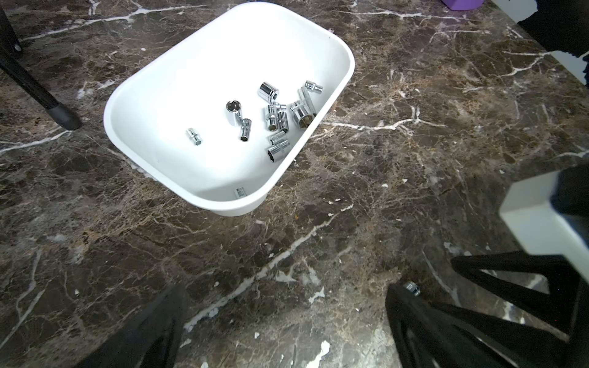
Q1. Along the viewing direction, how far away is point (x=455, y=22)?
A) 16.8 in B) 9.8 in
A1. A)

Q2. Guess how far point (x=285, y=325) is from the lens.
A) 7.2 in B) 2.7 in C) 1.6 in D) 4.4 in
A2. A)

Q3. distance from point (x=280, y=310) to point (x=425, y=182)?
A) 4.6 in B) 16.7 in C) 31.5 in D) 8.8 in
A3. D)

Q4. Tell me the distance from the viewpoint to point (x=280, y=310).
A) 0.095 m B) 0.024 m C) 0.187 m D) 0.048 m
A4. C)

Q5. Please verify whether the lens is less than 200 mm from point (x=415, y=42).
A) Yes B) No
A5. B)

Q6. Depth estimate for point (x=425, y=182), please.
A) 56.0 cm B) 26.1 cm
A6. B)

